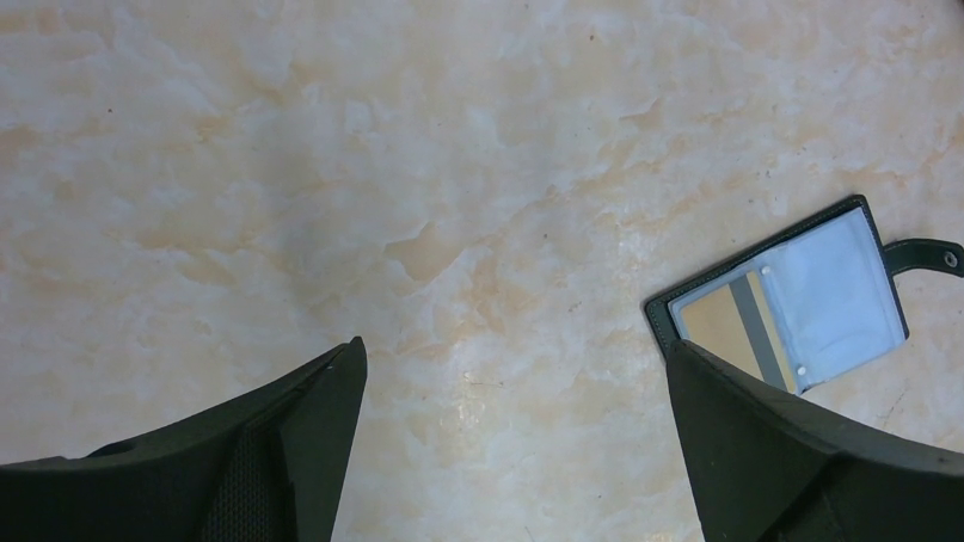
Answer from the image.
<question>How far in front of the tool tip does the card holder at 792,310 sit along the approach axis, ignoring sideways offset?
A. 9.3 inches B. 4.4 inches C. 2.1 inches</question>
<answer>B</answer>
<question>I need to line up with the card holder. How far sideways?
A. left by 6.8 inches B. right by 6.8 inches</question>
<answer>B</answer>
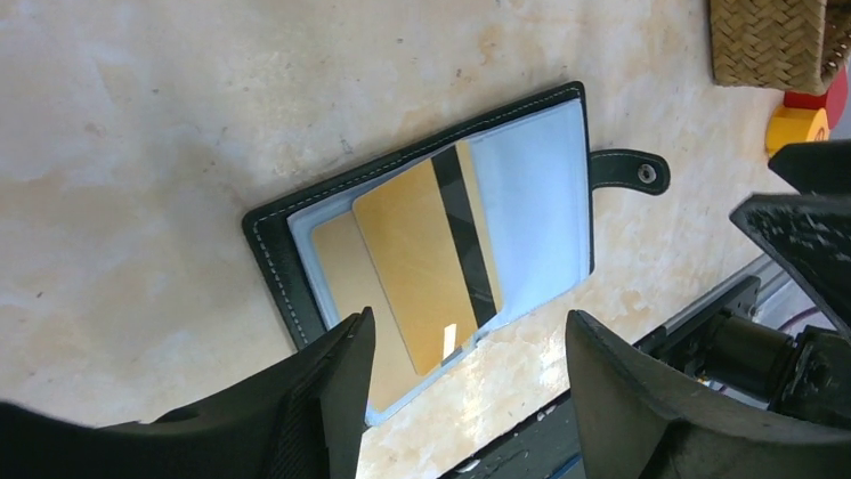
<question>How far in front of the tool tip does the card holder at 536,167 sit along the approach axis, ignoring sideways offset?
A. 8.4 inches B. 13.0 inches C. 5.5 inches D. 3.6 inches</question>
<answer>D</answer>
<question>I need to line up with the card holder at 536,167. How far sideways?
A. left by 1.2 inches B. right by 1.2 inches</question>
<answer>B</answer>
